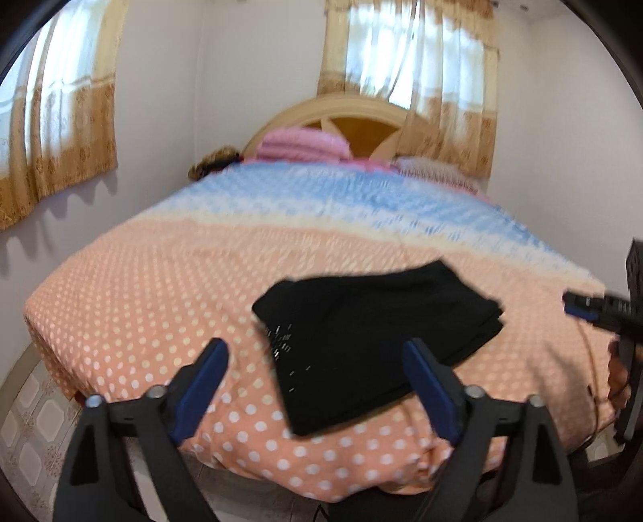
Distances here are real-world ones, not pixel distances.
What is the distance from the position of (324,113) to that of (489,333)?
6.196 ft

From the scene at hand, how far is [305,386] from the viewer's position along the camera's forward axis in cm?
19.0

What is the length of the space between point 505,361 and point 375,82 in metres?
2.015

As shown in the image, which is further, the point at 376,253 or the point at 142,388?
the point at 376,253

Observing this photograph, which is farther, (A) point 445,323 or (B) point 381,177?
(B) point 381,177

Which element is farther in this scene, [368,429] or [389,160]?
[389,160]

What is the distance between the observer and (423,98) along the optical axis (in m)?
1.386

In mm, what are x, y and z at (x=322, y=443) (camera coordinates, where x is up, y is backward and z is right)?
(-144, -175, 8)

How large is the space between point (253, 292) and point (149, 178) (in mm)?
1708

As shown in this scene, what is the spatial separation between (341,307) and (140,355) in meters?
0.239

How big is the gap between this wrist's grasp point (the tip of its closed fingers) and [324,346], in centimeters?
9.6

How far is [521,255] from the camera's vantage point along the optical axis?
0.540m

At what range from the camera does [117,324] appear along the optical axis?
249mm

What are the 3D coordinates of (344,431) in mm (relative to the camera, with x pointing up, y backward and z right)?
(-138, -184, 26)

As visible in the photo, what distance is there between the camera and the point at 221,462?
0.161 m

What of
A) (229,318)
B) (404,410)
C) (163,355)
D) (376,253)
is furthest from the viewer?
(376,253)

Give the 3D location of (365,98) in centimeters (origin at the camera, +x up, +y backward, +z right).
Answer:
(133.7, -149.7, 38.7)

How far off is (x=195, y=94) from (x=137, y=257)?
6.925 feet

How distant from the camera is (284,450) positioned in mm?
167

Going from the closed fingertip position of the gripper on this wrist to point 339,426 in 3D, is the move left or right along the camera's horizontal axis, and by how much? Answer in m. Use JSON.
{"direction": "right", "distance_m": 0.023}

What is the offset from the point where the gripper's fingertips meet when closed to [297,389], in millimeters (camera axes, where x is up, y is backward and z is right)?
(-60, -57, -13)

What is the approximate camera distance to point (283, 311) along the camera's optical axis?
243 mm

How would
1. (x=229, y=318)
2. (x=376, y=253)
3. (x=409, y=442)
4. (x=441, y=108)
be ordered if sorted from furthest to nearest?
(x=441, y=108)
(x=376, y=253)
(x=229, y=318)
(x=409, y=442)

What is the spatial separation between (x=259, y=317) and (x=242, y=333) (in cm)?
4.2

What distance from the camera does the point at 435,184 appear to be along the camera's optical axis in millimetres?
1314

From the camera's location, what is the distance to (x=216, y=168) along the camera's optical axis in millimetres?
1594

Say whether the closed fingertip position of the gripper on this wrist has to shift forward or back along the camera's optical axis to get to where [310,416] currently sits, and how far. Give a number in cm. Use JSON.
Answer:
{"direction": "forward", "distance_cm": 4.1}
